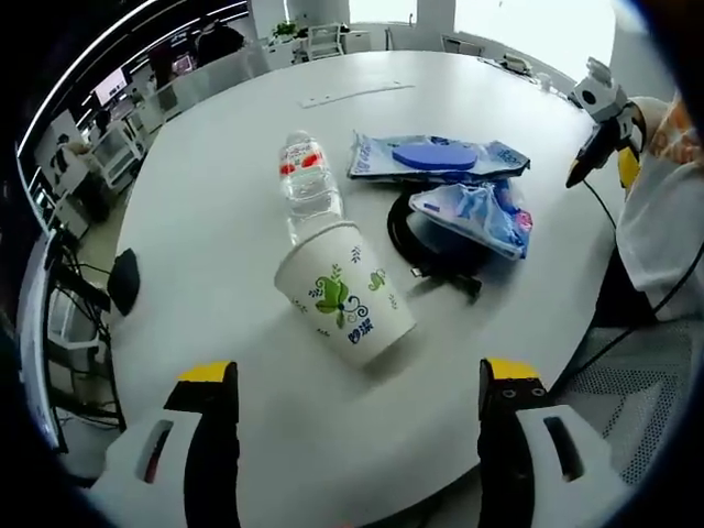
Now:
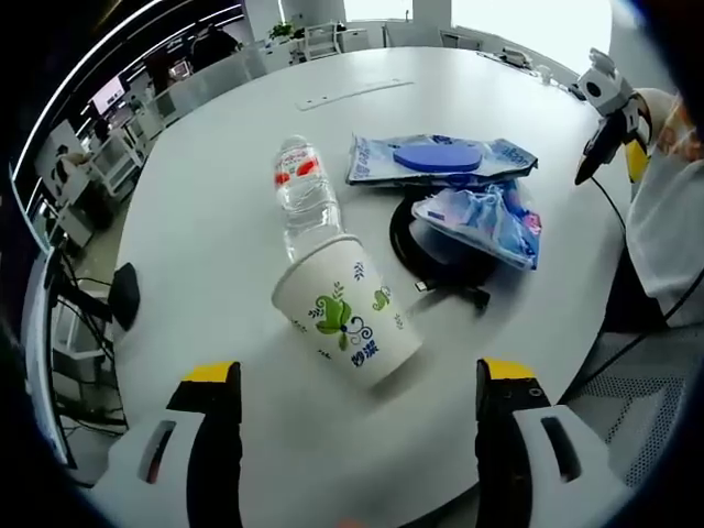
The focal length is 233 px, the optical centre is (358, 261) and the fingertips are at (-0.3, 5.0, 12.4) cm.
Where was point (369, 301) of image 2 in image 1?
[365, 282]
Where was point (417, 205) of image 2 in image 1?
[414, 197]
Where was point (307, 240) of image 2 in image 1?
[309, 226]
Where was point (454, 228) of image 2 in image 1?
[448, 219]
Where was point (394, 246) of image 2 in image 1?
[391, 236]
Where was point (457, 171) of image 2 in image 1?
[452, 169]
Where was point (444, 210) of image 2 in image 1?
[440, 203]
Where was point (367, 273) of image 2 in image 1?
[364, 256]
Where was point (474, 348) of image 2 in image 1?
[467, 333]
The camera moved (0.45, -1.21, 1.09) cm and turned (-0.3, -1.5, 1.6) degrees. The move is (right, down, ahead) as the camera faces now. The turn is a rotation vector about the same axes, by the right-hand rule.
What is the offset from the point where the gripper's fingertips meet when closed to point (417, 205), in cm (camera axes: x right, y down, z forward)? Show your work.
In image 1: (414, 197)
Lens distortion: too large to triangulate
Depth ≈ 17.0 cm
Right of the camera ≈ 4.5 cm
Down from the camera ≈ -4.3 cm
Offset = (right, down, depth) − fingertips = (4.5, -4.3, 17.0) − (-0.3, 5.0, 12.4) = (4.8, -9.3, 4.6) cm
Would the fingertips close on that exact spot? no
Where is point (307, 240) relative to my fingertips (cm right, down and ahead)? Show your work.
In image 1: (309, 226)
Lens distortion: small
With the camera's turn undone = (309, 226) rotated by (0.3, 1.5, -1.6) degrees = (314, 226)
Disparity in y = 226 − 240 = -14 px
Pixels from centre = 226 − 261 = -35 px
Depth = (focal length × move down − pixels from centre × move ahead) / disparity = (233 × (-1.21) − (-35) × 1.09) / (-14) = (-281.93 − (-38.15)) / (-14) = -243.78 / (-14) = 17.4 cm
Right of the camera = (x − centre x) × depth / focal length = (307 − 358) × 17.4 / 233 = -3.8 cm
Down from the camera = (y − centre y) × depth / focal length = (240 − 261) × 17.4 / 233 = -1.6 cm
Offset = (right, down, depth) − fingertips = (-3.8, -1.6, 17.4) − (-0.3, 5.0, 12.4) = (-3.5, -6.6, 5.0) cm
Would the fingertips close on that exact spot? no
